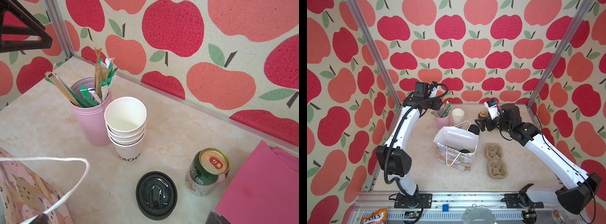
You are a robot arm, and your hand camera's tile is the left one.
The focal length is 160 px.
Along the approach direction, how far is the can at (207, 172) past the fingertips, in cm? The remaining forward travel before the fingers are even with the can at (207, 172) is 17.3 cm.
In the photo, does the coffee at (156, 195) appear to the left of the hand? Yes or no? no
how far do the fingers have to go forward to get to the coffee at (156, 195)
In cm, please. Looking down the gripper's axis, the fingertips are behind the coffee at (156, 195) by 18.2 cm.
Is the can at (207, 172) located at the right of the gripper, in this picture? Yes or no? yes
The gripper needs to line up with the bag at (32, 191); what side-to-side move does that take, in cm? To be in line with the bag at (32, 191), the fingertips should slide 14.1 cm left.
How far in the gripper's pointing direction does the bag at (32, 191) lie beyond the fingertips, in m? The gripper's remaining advance to be level with the bag at (32, 191) is 0.120 m.
